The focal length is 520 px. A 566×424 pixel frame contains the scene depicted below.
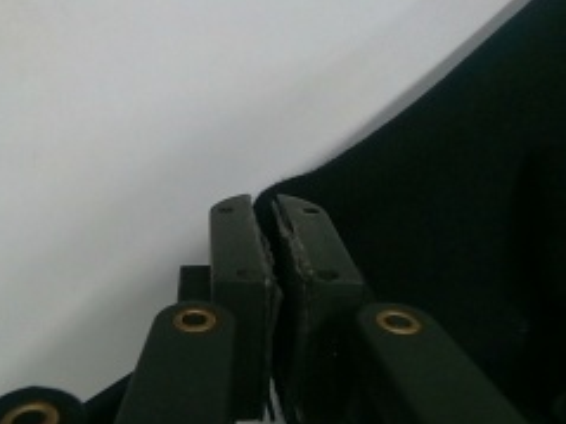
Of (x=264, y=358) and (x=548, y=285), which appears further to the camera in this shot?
(x=548, y=285)

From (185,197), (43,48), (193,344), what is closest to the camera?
(193,344)

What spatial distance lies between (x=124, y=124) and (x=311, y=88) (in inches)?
3.21

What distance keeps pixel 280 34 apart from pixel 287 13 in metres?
0.014

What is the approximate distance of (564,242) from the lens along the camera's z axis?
0.202m

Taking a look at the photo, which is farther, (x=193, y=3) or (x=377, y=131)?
(x=193, y=3)

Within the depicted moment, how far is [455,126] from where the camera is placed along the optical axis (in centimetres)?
21.9

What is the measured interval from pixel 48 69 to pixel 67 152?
4.8cm

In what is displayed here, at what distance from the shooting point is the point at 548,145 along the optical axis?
0.224 m

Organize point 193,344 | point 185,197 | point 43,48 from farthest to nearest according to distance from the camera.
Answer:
1. point 43,48
2. point 185,197
3. point 193,344

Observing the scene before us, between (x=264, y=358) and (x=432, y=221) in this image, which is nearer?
(x=264, y=358)

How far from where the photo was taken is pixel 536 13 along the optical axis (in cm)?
25.2

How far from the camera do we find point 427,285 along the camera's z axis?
19.2 centimetres

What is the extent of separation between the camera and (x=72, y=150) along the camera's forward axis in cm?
20.1

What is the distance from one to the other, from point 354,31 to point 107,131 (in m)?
0.121

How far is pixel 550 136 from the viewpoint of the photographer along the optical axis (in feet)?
0.744

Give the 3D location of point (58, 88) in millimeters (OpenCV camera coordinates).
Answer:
(-99, -54, 215)

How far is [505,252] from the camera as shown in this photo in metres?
0.203

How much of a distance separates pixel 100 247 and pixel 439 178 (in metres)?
0.132

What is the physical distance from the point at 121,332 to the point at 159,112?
94mm

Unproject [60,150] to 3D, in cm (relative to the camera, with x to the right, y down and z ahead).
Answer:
(-9.1, -2.5, 20.1)

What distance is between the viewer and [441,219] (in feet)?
0.666

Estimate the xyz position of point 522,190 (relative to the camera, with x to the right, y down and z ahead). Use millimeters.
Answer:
(93, -8, 214)
